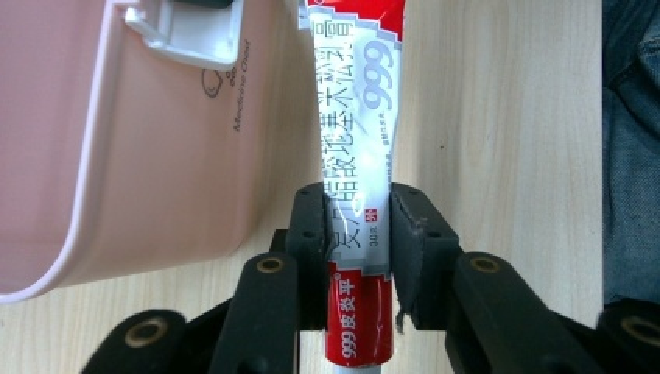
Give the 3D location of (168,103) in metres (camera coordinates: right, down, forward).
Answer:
(-0.064, -0.033, 0.133)

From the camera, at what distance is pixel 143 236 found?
5.03 inches

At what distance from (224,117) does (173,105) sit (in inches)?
1.81

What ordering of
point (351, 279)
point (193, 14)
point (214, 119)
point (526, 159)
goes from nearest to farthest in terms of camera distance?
point (351, 279), point (193, 14), point (214, 119), point (526, 159)

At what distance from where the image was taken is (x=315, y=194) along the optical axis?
8.7cm

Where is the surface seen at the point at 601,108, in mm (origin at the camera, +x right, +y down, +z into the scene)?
(154, -45, 190)

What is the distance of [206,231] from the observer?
0.173 meters

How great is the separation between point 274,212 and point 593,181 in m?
0.187

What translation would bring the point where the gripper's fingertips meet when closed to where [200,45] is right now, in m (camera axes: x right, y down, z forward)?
(-0.057, -0.060, 0.011)

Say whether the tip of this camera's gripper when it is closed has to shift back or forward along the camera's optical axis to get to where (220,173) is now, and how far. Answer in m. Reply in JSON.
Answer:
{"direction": "forward", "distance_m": 0.067}

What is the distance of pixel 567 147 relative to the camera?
0.191m

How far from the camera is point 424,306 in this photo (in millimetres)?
73

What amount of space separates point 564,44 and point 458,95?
2.64 inches

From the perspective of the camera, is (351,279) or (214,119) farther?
(214,119)

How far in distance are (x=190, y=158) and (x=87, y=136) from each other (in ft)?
0.173

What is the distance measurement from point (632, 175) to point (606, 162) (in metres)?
0.017

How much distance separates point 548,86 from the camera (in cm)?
19.8

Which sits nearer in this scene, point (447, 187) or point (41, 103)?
point (447, 187)

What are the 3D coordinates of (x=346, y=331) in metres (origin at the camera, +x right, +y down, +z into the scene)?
(0.004, 0.037, 0.086)

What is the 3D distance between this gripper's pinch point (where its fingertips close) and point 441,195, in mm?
105

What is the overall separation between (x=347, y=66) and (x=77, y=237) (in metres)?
0.091

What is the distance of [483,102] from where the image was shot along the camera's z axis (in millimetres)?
204

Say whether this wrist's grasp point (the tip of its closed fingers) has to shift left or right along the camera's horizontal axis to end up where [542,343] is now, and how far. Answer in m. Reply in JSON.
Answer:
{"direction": "right", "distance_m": 0.021}

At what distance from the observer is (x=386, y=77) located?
0.293ft

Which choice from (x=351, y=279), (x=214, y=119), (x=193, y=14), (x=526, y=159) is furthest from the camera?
(x=526, y=159)

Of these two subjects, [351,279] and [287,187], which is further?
[287,187]

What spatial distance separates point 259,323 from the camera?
2.07 inches
